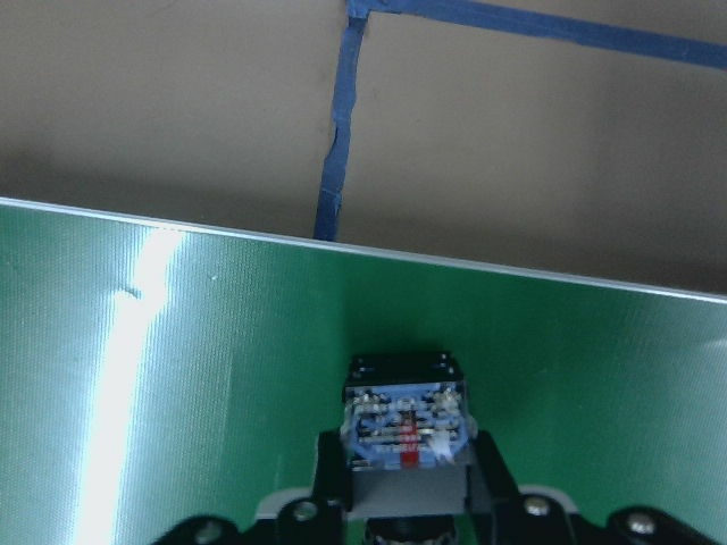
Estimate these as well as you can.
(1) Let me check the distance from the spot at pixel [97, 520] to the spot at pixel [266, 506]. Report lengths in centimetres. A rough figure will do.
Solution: It's about 6 centimetres.
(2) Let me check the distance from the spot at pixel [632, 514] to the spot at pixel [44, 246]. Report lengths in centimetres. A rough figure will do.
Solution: It's about 17 centimetres.
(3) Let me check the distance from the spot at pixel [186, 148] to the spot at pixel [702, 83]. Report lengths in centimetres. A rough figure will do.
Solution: It's about 23 centimetres.
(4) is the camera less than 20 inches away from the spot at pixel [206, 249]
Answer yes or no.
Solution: Yes
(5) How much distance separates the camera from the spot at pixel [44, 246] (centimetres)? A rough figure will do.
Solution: About 16 centimetres from the camera.
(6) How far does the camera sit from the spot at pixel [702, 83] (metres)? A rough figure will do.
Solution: The depth is 0.23 metres.
